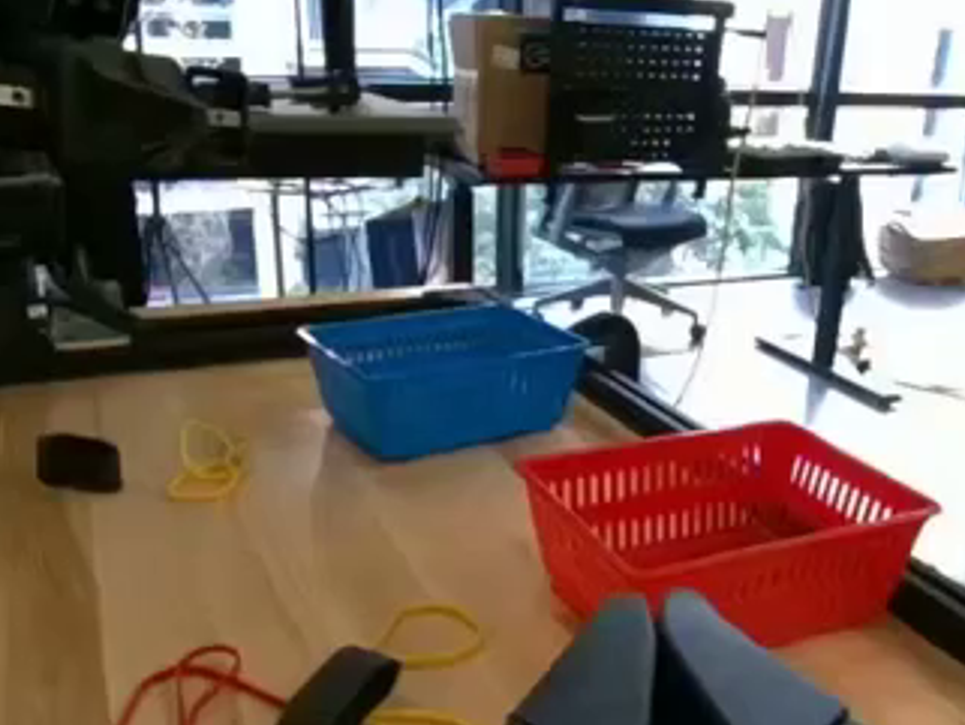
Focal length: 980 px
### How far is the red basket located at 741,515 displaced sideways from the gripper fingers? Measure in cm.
right 7.6 cm

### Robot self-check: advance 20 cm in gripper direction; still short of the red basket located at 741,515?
yep

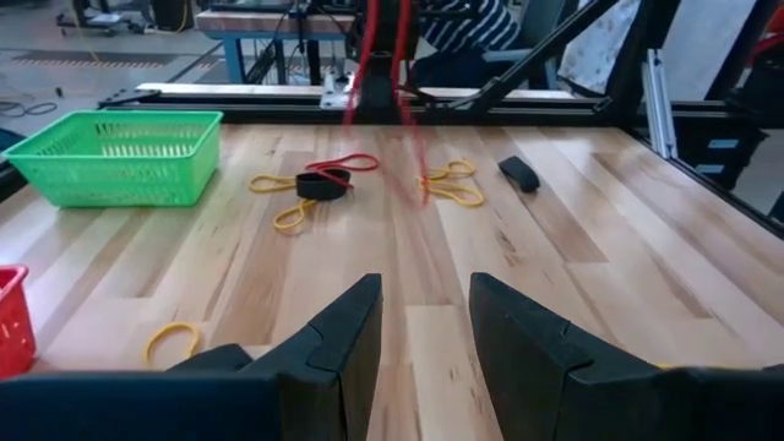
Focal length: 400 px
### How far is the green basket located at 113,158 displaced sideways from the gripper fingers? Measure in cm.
left 24.6 cm

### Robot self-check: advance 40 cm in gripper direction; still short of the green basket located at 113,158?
nope

